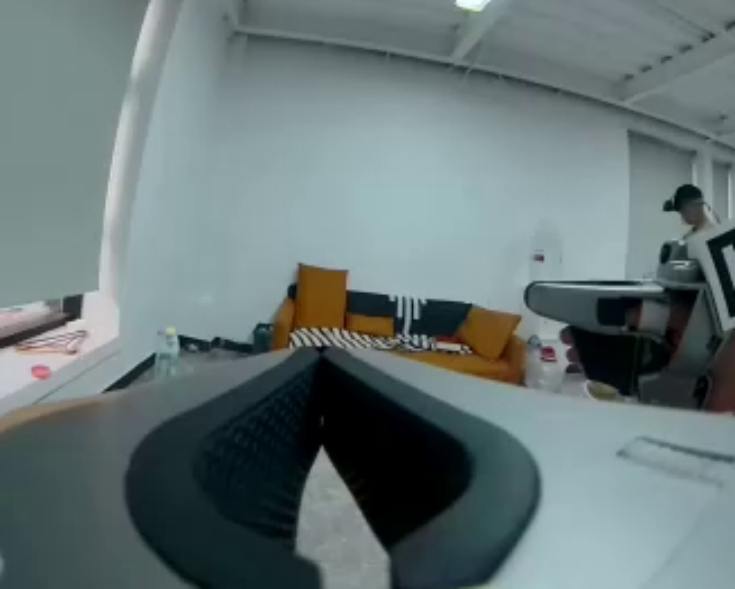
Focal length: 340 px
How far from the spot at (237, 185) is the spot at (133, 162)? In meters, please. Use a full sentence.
The actual distance between the spot at (133, 162) and the spot at (237, 185) is close to 1.11 metres.
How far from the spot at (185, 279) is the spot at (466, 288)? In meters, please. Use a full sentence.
The actual distance between the spot at (466, 288) and the spot at (185, 279) is close to 2.32 metres.
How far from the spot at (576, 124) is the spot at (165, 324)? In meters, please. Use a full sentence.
The actual distance between the spot at (165, 324) and the spot at (576, 124) is close to 4.10 metres.
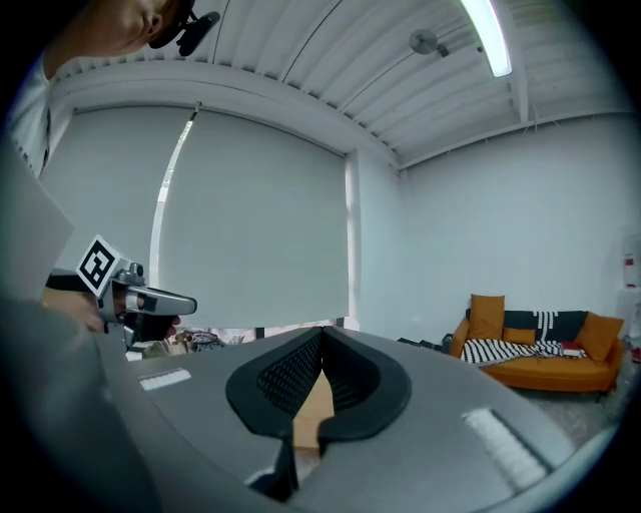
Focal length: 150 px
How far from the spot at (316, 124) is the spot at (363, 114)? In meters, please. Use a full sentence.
The actual distance between the spot at (363, 114) and the spot at (316, 124) is close to 0.63 metres.
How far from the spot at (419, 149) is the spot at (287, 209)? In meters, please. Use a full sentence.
The actual distance between the spot at (287, 209) and the spot at (419, 149) is close to 2.16 metres.
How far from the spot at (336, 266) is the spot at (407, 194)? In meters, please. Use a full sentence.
The actual distance between the spot at (407, 194) and the spot at (336, 266) is close to 1.65 metres.
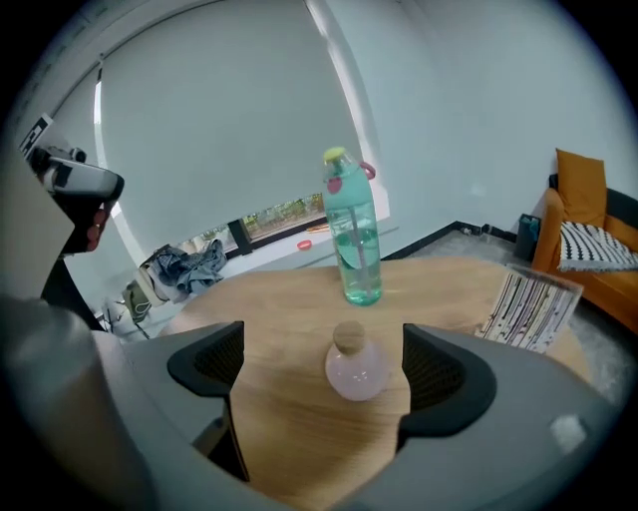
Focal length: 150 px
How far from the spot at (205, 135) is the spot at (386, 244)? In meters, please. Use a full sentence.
The actual distance between the spot at (386, 244) and the spot at (205, 135) is close to 1.30 metres.
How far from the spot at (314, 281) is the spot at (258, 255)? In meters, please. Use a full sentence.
The actual distance between the spot at (258, 255) and the spot at (314, 281) is close to 0.61 metres.
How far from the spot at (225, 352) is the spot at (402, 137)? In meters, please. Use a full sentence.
The actual distance between the spot at (402, 137) and the spot at (225, 352) is close to 1.16 metres.
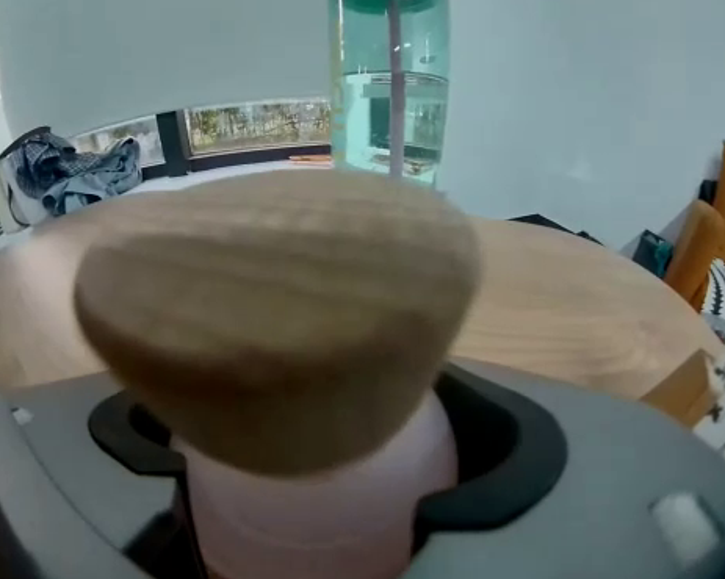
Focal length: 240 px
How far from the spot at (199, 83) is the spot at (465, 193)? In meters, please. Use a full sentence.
The actual distance between the spot at (465, 193) and the spot at (199, 83) is close to 1.08 metres.
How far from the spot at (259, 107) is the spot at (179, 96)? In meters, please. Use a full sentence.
The actual distance between the spot at (179, 96) and the spot at (259, 107) is close to 0.33 metres.
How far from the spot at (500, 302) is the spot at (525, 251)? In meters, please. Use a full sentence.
The actual distance between the spot at (525, 251) and the spot at (500, 302) is close to 0.09 metres.
